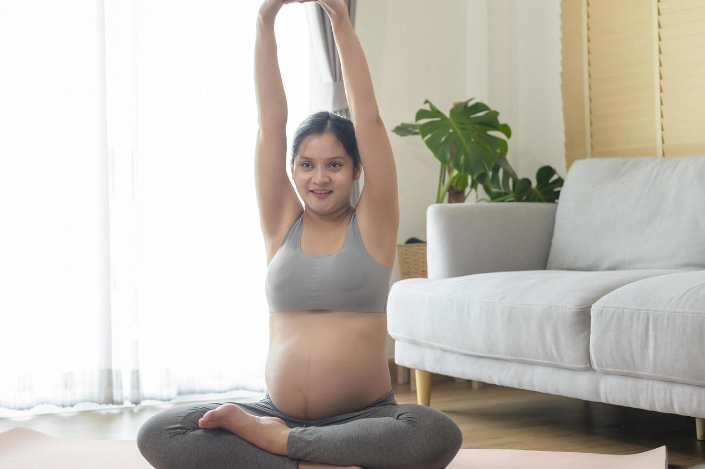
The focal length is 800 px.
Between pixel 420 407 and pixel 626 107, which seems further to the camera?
pixel 626 107

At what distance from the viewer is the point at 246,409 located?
188 cm

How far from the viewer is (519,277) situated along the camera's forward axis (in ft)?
8.63

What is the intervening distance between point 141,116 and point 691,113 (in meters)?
2.25

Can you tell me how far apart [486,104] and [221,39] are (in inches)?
57.4

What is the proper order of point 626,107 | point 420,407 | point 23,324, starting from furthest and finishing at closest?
point 626,107
point 23,324
point 420,407

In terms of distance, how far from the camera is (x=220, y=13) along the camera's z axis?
3393mm

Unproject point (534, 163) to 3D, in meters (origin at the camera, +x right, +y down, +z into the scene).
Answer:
(0.93, -0.36, 4.11)

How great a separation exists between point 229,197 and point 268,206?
4.62 ft

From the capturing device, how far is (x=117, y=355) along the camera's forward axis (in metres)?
3.12

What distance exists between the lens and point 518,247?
10.3 ft

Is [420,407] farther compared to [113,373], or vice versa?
[113,373]

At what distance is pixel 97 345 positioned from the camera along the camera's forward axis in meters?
3.08

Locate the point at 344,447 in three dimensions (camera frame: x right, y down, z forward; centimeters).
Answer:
(-2, 45, 169)

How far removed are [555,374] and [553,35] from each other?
2.22 meters

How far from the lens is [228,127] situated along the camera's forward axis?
3.37 m

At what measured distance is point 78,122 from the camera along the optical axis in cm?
309

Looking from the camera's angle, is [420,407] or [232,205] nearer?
[420,407]

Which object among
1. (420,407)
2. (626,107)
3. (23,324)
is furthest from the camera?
(626,107)

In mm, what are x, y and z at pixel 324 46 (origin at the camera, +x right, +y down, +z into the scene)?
(-122, -819, 3525)

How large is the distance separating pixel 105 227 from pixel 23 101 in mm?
554

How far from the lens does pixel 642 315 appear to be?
2.05 m

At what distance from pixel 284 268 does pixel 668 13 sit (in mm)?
2371
